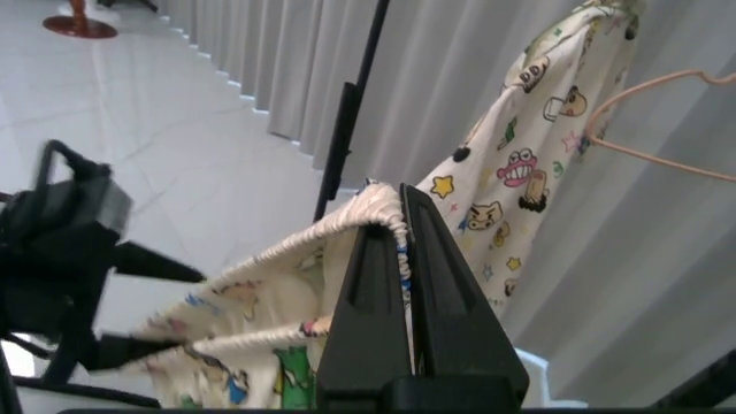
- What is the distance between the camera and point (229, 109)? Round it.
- 7 feet.
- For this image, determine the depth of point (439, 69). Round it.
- 4 feet.
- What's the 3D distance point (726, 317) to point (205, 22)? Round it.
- 10 feet.
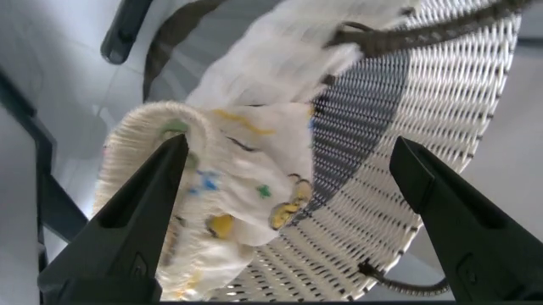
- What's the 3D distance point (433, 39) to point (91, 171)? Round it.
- 2 feet.
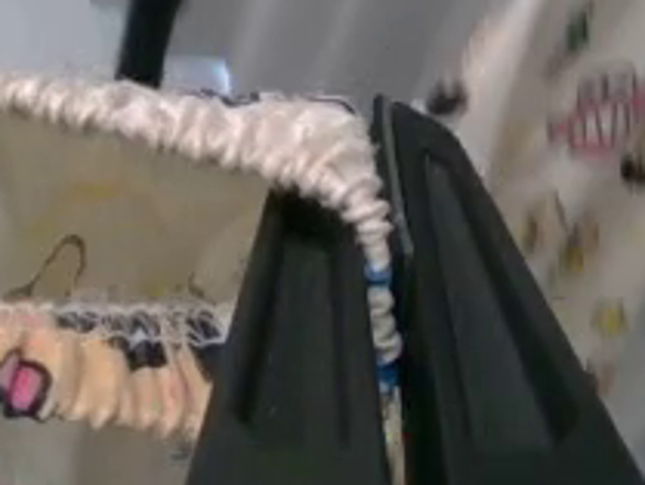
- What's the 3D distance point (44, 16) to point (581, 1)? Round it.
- 5 feet.
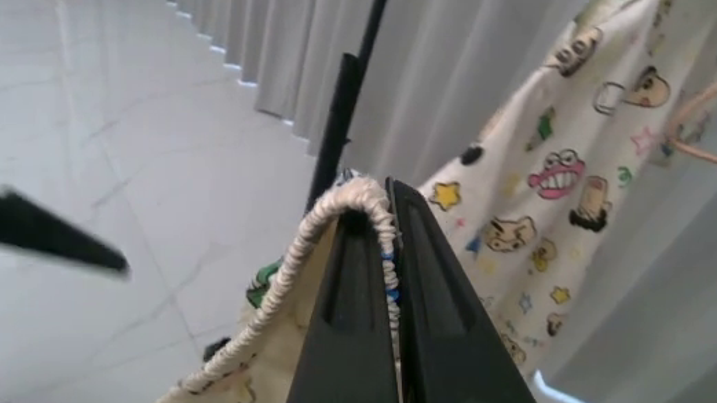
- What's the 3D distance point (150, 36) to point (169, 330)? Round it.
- 6 feet.
